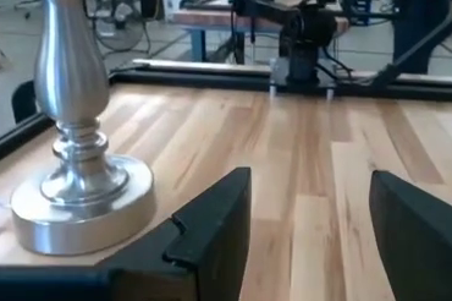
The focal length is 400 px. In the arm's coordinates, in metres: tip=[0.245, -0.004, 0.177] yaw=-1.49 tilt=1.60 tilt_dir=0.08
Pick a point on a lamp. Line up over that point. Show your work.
Lamp: pixel (82, 204)
Spot straight below the gripper: below the picture
Error right in the picture ~ -0.188 m
Error up in the picture ~ 0.216 m
Picture right, in the arm's axes = (cos(yaw), sin(yaw)) = (cos(-1.49), sin(-1.49)) = (0.081, -0.997)
Picture up, in the arm's axes = (-sin(yaw), cos(yaw)) = (0.997, 0.081)
Move = error right * picture right + error up * picture up = -0.188 * (0.081, -0.997) + 0.216 * (0.997, 0.081) = (0.200, 0.205) m
New position = tip + move = (0.245, -0.004) + (0.200, 0.205) = (0.445, 0.201) m
Length of the move = sqrt(0.200**2 + 0.205**2) = 0.286 m
Already lined up (within 0.02 m)? 0.286 >= 0.02, so no
